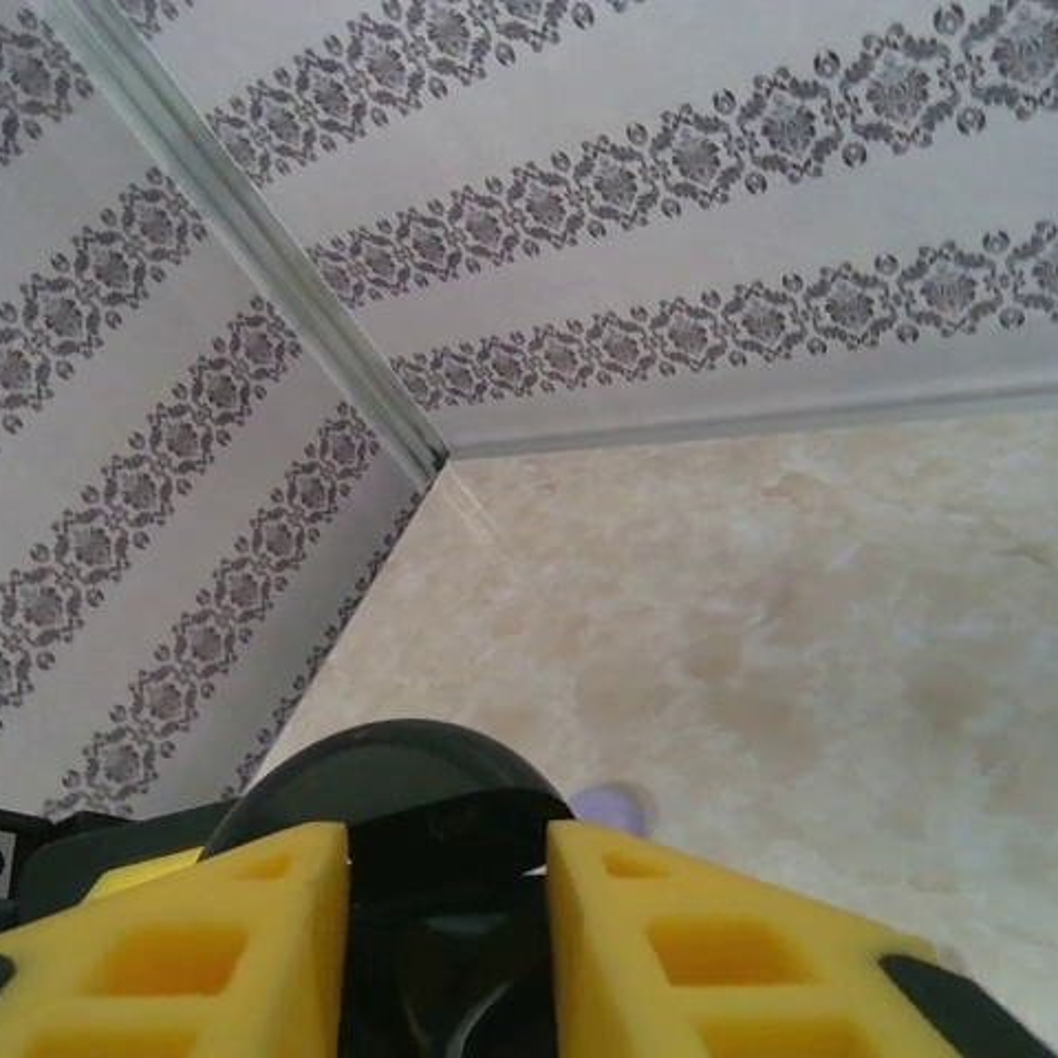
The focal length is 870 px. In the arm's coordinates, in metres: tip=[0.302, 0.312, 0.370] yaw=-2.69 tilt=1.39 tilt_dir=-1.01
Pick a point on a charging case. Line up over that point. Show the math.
Charging case: at (402, 772)
Spot straight below the gripper: (449, 865)
Error right in the image ≈ -0.001 m
Error up in the image ≈ 0.008 m
Image right, in the arm's axes = (cos(yaw), sin(yaw)) = (cos(-2.69), sin(-2.69)) = (-0.900, -0.436)
Image up, in the arm's axes = (-sin(yaw), cos(yaw)) = (0.436, -0.900)
Move = error right × image right + error up × image up = -0.001 × (-0.900, -0.436) + 0.008 × (0.436, -0.900) = (0.004, -0.007) m
New position = tip + move = (0.302, 0.312) + (0.004, -0.007) = (0.306, 0.305) m
Distance to move = √(0.004² + (-0.007)²) = 0.008 m
Already lined up (within 0.02 m)? 0.008 < 0.02, so yes
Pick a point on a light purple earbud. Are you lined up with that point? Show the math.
Light purple earbud: at (613, 803)
Spot straight below the gripper: (449, 865)
Error right in the image ≈ -0.100 m (measured in the arm's xy plane; from this camera angle, the point appears right of the landing spot)
Error up in the image ≈ 0.247 m
Image right, in the arm's axes = (cos(yaw), sin(yaw)) = (cos(-2.69), sin(-2.69)) = (-0.900, -0.436)
Image up, in the arm's axes = (-sin(yaw), cos(yaw)) = (0.436, -0.900)
Move = error right × image right + error up × image up = -0.100 × (-0.900, -0.436) + 0.247 × (0.436, -0.900) = (0.198, -0.179) m
New position = tip + move = (0.302, 0.312) + (0.198, -0.179) = (0.500, 0.133) m
Distance to move = √(0.198² + (-0.179)²) = 0.267 m
Lined up (within 0.02 m)? 0.267 ≥ 0.02, so no
